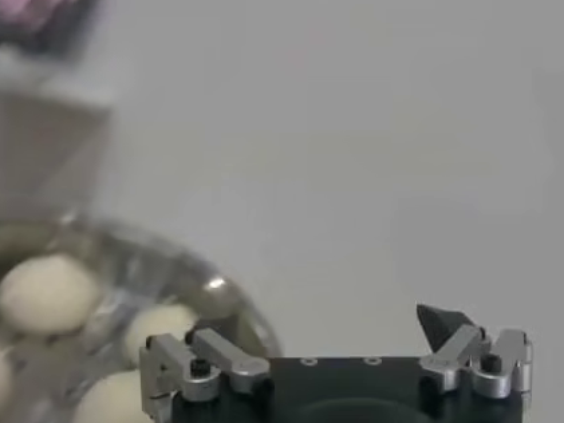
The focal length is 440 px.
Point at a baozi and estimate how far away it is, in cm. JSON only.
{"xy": [46, 293], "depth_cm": 36.9}
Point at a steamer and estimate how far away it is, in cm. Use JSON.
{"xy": [189, 276], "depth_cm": 44.4}
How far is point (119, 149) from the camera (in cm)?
89.6
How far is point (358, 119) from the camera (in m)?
0.61
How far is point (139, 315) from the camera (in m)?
0.42
